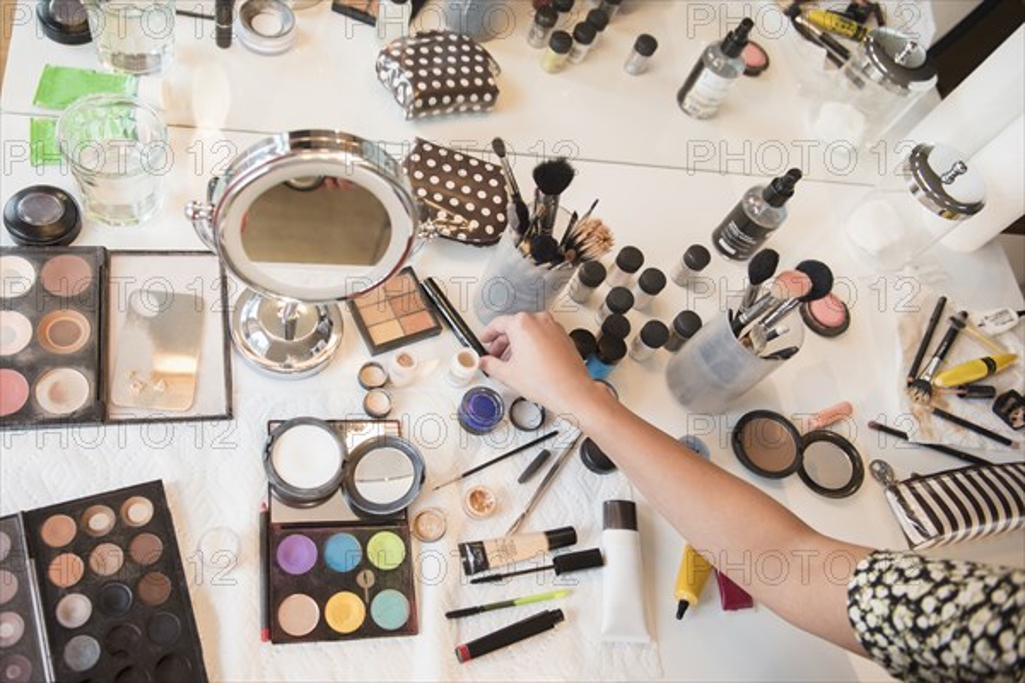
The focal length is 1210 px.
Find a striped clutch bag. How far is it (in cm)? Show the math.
Position in the image: (959, 504)
Edges: (894, 514), (1024, 494)
Span in the image = √((1024 - 894)² + (514 - 494)²) = 132 px
Real span ≈ 11.4 cm
Distance from the camera = focal length · real span / span in the image = 1210 · 11.4 / 132 = 104.5 cm
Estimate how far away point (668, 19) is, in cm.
133.9
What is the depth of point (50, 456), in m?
0.934
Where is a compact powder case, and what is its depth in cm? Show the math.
Position in the image: (798, 455)
Edges: (733, 431), (863, 478)
Span in the image = √((863 - 733)² + (478 - 431)²) = 138 px
Real span ≈ 12.4 cm
Distance from the camera = focal length · real span / span in the image = 1210 · 12.4 / 138 = 108.7 cm
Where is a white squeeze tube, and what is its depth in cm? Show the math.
Position in the image: (622, 576)
Edges: (619, 501), (626, 641)
Span in the image = √((626 - 619)² + (641 - 501)²) = 140 px
Real span ≈ 11.4 cm
Distance from the camera = focal length · real span / span in the image = 1210 · 11.4 / 140 = 98.5 cm
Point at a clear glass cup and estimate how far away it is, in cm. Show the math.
Position in the image: (115, 156)
Edges: (94, 96), (139, 222)
Span in the image = √((139 - 94)² + (222 - 96)²) = 134 px
Real span ≈ 11.5 cm
Distance from the camera = focal length · real span / span in the image = 1210 · 11.5 / 134 = 103.8 cm
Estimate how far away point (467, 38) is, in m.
1.195
